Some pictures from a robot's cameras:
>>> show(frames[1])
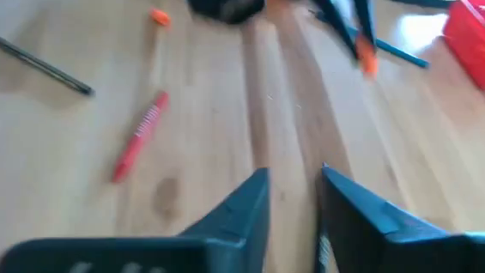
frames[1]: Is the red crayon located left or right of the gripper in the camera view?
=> left
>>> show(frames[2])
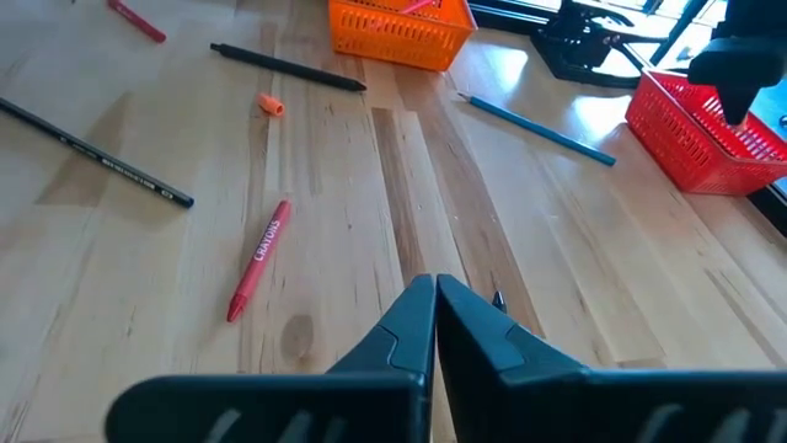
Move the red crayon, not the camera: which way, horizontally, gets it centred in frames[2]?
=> right
